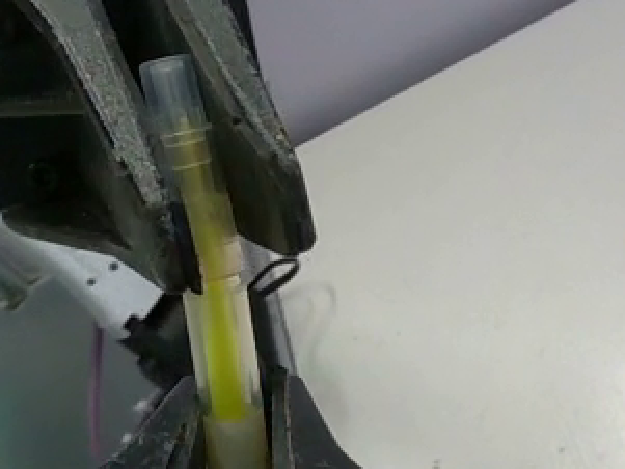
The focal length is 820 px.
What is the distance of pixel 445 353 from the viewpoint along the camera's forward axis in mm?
614

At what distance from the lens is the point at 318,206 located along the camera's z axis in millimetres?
777

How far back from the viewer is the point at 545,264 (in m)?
0.624

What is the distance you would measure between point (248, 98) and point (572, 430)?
0.482 metres

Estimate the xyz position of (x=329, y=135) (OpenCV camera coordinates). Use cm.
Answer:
(1.6, -9.9, 83.3)

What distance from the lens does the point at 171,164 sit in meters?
0.111

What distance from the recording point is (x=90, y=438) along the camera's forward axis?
70.1 centimetres

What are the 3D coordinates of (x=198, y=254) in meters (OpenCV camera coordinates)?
(-0.016, 0.003, 0.111)

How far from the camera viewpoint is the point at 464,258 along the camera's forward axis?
2.168 feet

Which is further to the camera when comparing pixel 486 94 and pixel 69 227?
pixel 486 94

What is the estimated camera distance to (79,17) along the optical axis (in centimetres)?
11.8

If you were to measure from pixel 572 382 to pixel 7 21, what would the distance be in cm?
48.3

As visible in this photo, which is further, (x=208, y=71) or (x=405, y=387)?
(x=405, y=387)

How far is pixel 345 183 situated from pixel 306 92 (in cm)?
11.7

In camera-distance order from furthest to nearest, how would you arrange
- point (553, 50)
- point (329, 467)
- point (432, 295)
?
1. point (553, 50)
2. point (432, 295)
3. point (329, 467)

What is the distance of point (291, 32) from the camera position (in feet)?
2.581

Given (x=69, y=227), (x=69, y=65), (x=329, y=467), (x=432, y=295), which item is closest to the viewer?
(x=329, y=467)

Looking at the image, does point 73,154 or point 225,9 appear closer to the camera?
point 225,9

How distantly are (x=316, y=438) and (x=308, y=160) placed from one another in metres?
0.728

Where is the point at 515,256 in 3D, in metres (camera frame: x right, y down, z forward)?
(0.157, 0.017, 0.640)

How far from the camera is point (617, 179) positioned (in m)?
0.644

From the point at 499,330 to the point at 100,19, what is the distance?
0.524 metres

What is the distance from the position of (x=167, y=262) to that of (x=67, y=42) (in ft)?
0.121
